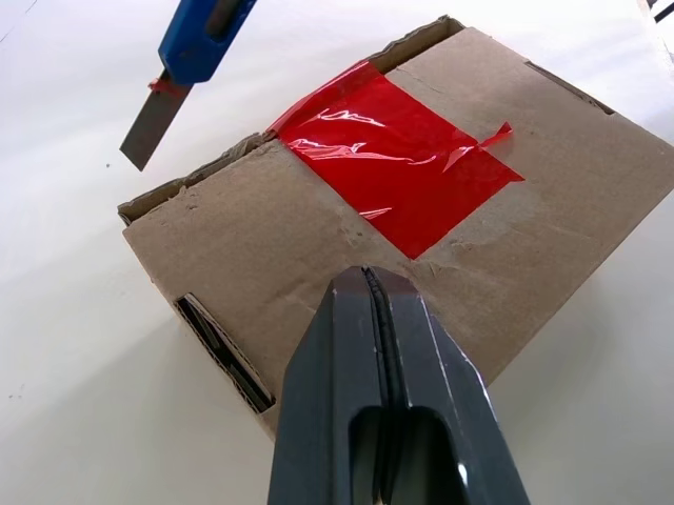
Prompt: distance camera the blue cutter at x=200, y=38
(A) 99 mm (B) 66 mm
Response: A

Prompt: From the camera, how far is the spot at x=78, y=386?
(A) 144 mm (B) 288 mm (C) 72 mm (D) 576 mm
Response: A

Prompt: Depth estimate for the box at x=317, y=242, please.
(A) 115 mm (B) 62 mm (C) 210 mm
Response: A

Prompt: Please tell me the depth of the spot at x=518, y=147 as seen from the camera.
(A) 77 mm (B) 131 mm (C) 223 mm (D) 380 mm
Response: B

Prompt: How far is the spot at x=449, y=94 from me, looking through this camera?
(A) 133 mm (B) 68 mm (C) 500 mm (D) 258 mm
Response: A

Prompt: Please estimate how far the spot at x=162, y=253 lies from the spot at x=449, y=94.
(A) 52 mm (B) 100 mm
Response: B

